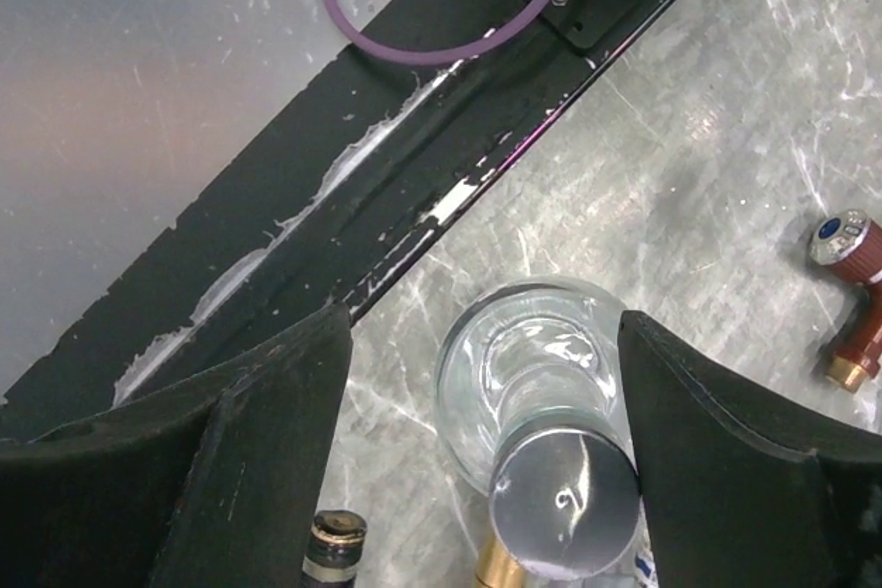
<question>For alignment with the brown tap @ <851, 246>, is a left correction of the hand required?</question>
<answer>No</answer>
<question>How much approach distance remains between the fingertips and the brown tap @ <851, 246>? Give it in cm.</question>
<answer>14.0 cm</answer>
